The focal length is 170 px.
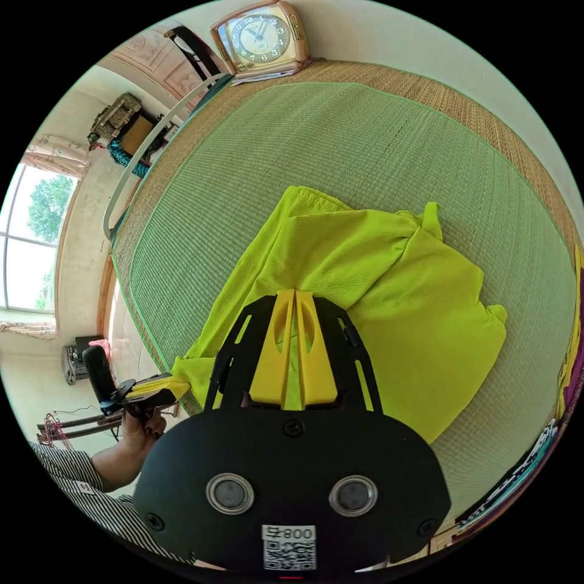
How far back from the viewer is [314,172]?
0.209 meters

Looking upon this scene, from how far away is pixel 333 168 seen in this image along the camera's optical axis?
0.202 meters

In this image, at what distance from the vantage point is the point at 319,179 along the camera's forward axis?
20.6 cm

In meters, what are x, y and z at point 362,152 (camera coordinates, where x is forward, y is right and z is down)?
(0.194, 0.108, -0.225)

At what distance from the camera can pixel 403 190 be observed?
0.174 meters

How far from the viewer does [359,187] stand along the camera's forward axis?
0.623 feet

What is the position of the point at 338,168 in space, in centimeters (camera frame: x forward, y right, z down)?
(20.0, 6.5, -18.7)

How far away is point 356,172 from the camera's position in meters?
0.192

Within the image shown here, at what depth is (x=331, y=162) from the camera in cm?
20.3

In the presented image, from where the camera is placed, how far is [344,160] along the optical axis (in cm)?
19.8

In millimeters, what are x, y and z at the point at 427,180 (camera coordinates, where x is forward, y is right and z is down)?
(164, 194, -168)

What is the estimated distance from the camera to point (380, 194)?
0.600 feet
